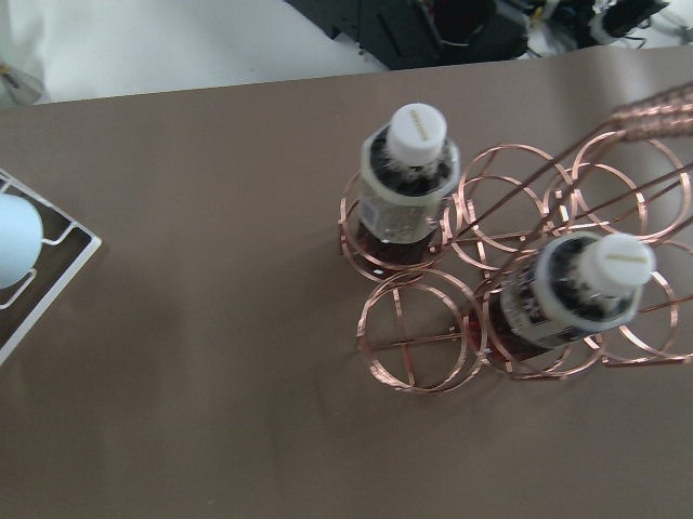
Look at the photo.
Operator: Checking: how far is the surface at 675,178 from my camera right now?
Robot: 52.1 cm
Operator: Does the surface at 240,92 sit beyond the 120 cm mark from the camera? (Y/N)
Robot: N
Operator: Camera distance of the surface at 66,238?
Robot: 47.0 cm
Operator: Compute the depth of the surface at 414,450 in camera coordinates.
Robot: 44.6 cm
Operator: Depth reading at the surface at 15,332?
Robot: 45.2 cm
Operator: Please tell me the depth of the surface at 109,91 as seen from the camera.
Robot: 61.0 cm
